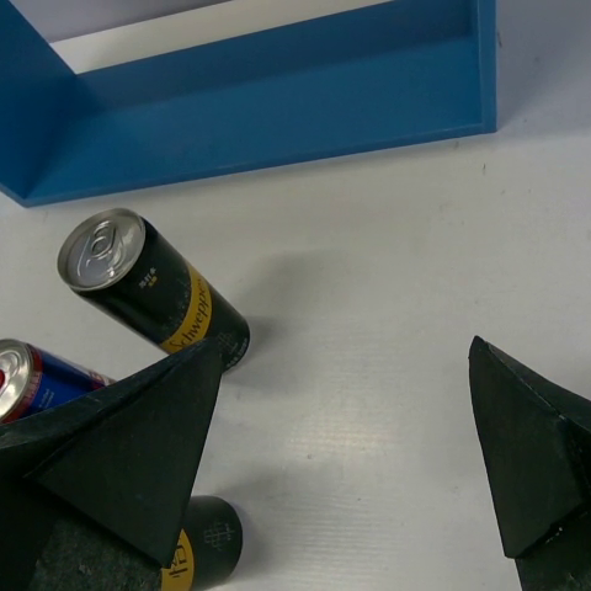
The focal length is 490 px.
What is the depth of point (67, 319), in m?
0.44
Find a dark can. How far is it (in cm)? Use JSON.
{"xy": [208, 550], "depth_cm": 27.8}
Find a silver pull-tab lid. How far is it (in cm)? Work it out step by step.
Location: (105, 245)
Edge pixels: (68, 283), (136, 215)
Apparent size = √((136 - 68)² + (283 - 215)²) = 96 px
Actual size ≈ 5.1 cm
Depth = focal length · actual size / apparent size = 490 · 5.1 / 96 = 26.0 cm
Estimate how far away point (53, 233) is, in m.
0.50
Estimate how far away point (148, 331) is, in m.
0.29
